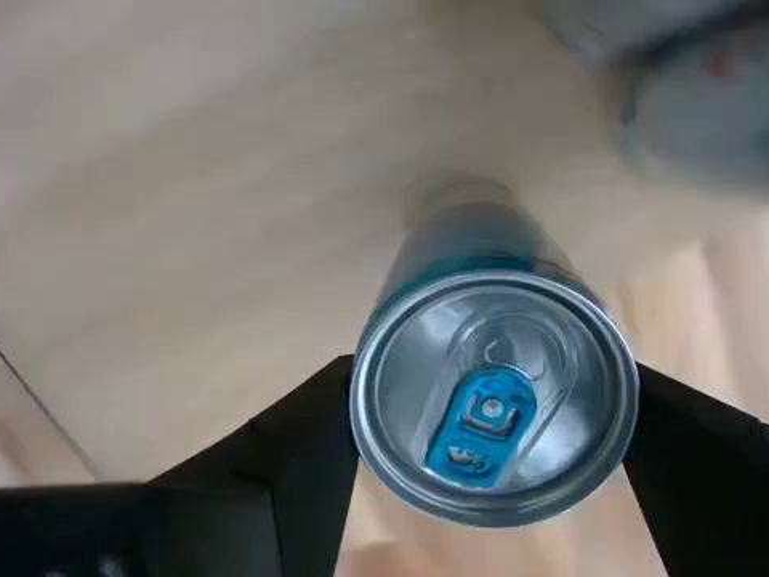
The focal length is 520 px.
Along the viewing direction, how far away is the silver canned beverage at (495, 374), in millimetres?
Around 87 mm.
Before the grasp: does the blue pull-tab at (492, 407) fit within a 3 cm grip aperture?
yes
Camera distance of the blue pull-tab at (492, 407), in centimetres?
It's 9.0 cm away.
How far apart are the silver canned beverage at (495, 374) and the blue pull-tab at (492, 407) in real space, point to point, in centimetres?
It's about 0.7 cm.
